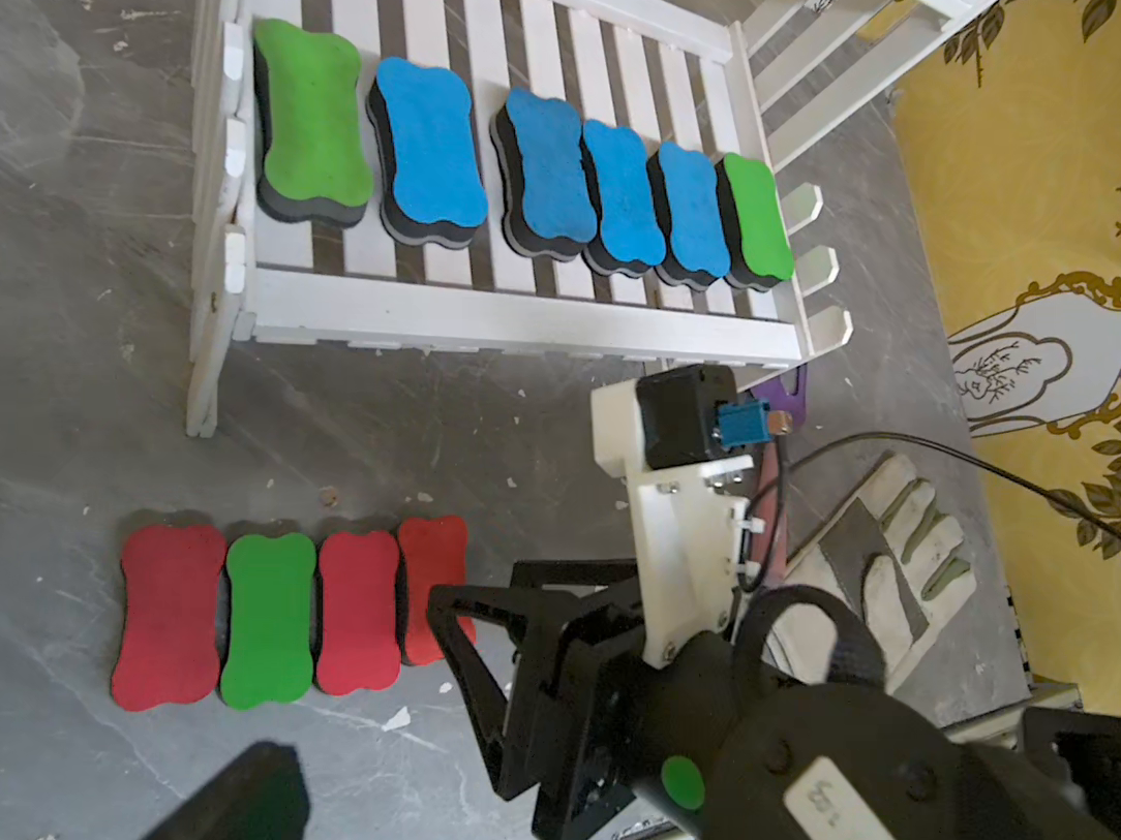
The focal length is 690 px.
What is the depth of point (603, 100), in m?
0.373
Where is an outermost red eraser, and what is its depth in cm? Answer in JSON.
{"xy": [174, 558], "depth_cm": 30.7}
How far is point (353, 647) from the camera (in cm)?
33.4
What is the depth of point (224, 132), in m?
0.221
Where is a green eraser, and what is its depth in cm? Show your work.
Pixel: (305, 67)
Endpoints: (311, 33), (316, 219)
Size in pixels = sqrt((316 - 311)^2 + (219 - 33)^2) = 186 px
Real size: about 7.0 cm
Depth = focal length * real size / size in pixels = 690 * 7.0 / 186 = 26.0 cm
